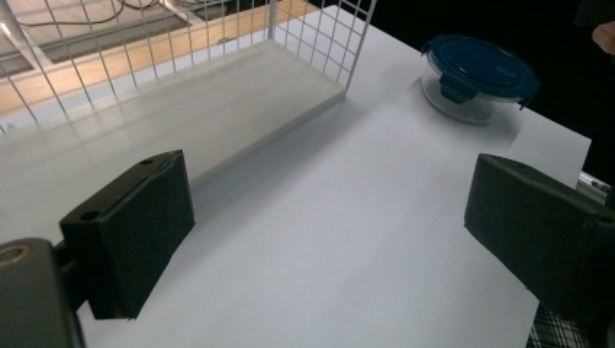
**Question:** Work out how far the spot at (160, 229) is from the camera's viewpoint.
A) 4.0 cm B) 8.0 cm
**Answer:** B)

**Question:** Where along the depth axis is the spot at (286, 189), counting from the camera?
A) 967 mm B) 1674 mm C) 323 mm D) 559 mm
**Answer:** C)

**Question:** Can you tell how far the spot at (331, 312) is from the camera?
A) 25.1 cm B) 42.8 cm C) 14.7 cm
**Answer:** A)

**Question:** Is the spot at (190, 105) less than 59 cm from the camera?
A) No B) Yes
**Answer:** B)

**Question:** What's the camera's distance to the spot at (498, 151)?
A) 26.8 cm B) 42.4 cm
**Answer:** B)

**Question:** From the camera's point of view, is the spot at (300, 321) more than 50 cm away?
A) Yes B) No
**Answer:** B)

